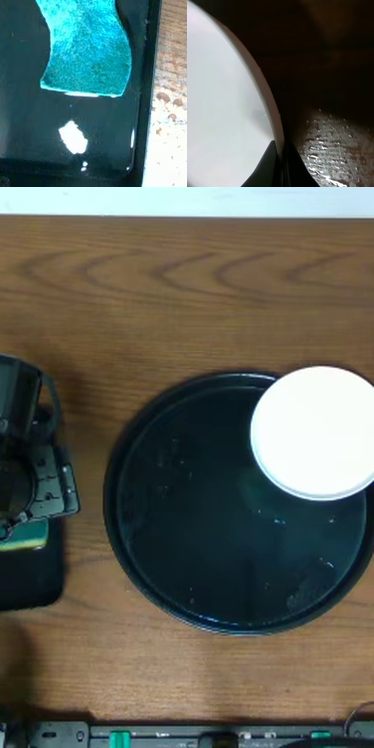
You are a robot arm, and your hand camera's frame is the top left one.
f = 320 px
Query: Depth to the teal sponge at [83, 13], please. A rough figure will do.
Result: 9 inches
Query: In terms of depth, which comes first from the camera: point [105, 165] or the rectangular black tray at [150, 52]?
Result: The rectangular black tray at [150, 52]
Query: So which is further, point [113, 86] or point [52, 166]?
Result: Point [52, 166]
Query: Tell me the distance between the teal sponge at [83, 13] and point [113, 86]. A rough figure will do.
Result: 2 inches
